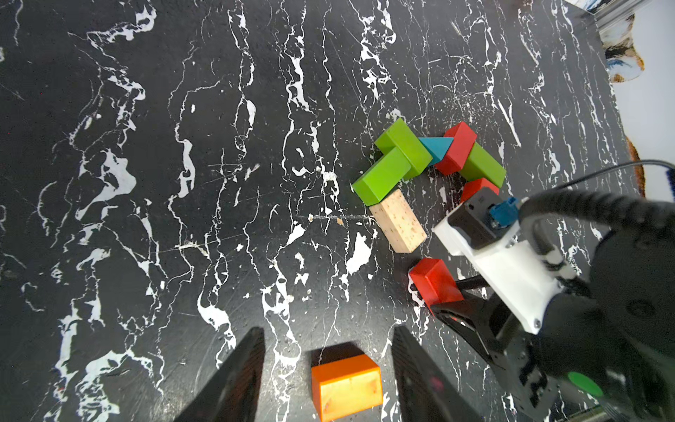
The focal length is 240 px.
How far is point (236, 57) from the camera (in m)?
0.251
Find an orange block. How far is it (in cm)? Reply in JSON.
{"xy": [348, 380], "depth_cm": 20.3}
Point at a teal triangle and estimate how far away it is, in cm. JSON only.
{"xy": [437, 145], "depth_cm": 28.0}
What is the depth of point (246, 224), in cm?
22.7
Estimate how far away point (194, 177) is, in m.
0.219
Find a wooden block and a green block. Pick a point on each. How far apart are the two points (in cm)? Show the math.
Wooden block: pixel (392, 213), depth ≈ 24.7 cm
Green block: pixel (399, 138), depth ≈ 26.5 cm
Gap across the image ≈ 7.9 cm
Depth gap = 26.5 - 24.7 = 1.8 cm
Total distance = √(gap across the image² + depth gap²) = √(7.9² + 1.8²) = 8.1 cm
